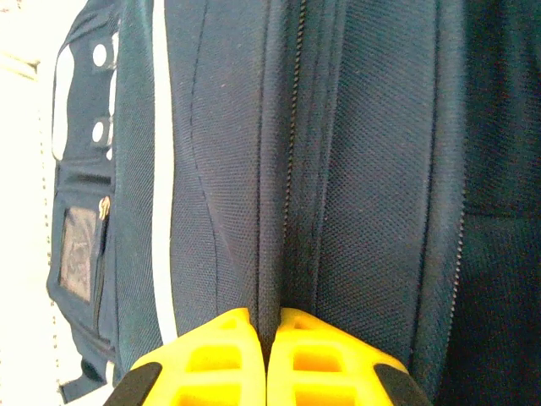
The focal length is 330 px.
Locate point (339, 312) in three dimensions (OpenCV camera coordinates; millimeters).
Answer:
(18, 26, 80)

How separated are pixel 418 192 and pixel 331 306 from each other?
34 millimetres

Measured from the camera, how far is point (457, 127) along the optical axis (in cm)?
6.9

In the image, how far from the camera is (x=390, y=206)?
75mm

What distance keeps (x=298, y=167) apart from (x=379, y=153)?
1.9 centimetres

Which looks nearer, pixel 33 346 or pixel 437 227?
pixel 437 227

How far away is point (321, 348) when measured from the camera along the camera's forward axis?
0.072 meters

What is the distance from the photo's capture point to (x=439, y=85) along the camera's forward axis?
7.1 centimetres

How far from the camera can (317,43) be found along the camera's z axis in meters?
0.073

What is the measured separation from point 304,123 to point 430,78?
29mm

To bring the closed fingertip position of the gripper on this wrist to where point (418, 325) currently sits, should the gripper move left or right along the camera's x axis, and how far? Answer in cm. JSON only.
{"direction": "right", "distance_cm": 3.3}

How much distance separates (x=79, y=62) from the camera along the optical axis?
0.959 ft

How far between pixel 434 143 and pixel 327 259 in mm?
35

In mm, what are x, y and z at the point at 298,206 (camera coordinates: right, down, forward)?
(8, 0, 78)

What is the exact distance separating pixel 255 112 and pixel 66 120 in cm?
30.8

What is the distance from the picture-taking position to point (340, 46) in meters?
0.074

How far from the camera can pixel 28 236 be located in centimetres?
45.5

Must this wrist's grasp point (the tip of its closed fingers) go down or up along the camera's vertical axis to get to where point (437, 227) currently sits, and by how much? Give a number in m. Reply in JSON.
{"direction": "up", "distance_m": 0.030}

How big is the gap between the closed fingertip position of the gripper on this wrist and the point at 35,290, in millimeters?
478

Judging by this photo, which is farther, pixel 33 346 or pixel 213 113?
pixel 33 346

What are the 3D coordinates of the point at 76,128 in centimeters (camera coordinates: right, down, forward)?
(-17.1, -7.0, 29.9)

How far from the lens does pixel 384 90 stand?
0.075m

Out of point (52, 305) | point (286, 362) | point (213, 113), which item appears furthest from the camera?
point (52, 305)

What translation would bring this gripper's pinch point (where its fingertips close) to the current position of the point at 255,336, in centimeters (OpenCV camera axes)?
(-0.3, -0.6, -2.1)

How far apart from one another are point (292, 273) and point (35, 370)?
503 mm

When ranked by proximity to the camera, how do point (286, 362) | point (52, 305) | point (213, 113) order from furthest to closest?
point (52, 305) > point (213, 113) > point (286, 362)

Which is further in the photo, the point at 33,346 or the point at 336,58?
the point at 33,346
